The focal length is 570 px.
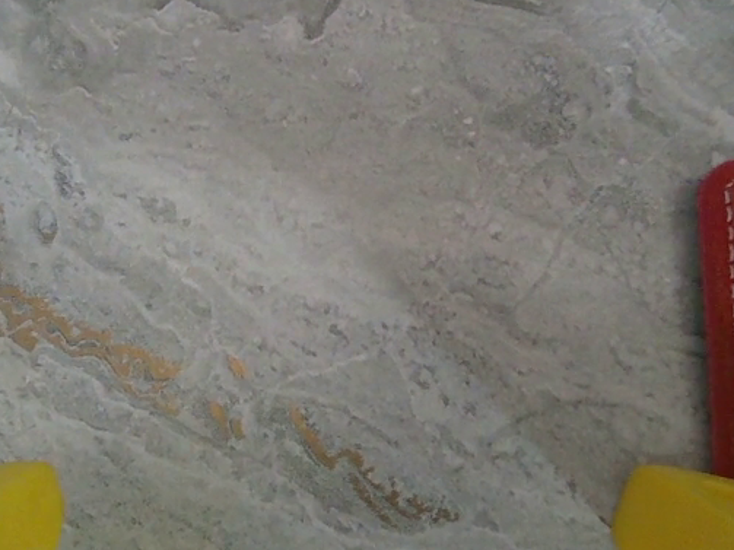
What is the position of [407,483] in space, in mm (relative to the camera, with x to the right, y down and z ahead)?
(7, 35, 97)

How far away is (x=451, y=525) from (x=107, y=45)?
0.110 metres

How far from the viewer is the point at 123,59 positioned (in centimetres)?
10.9

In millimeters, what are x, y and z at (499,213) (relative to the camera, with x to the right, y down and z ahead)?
(23, -10, 99)

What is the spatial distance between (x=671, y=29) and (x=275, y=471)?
10.2cm

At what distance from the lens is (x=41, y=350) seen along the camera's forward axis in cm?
10.6

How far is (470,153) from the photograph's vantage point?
10.1 centimetres

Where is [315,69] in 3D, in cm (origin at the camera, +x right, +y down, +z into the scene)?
(-0.9, -3.8, 10.5)

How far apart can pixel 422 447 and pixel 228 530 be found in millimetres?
38

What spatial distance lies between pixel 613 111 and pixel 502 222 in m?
0.026

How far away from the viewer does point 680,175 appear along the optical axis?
0.097m

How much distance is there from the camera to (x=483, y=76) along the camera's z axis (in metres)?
0.102

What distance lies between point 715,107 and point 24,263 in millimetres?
128

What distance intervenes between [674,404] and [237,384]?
0.073 metres

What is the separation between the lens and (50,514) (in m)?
0.088

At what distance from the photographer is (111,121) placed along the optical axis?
108 mm

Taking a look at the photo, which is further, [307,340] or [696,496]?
[307,340]

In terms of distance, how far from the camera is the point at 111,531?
0.333 ft

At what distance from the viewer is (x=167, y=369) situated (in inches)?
4.06

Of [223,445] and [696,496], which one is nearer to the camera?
[696,496]
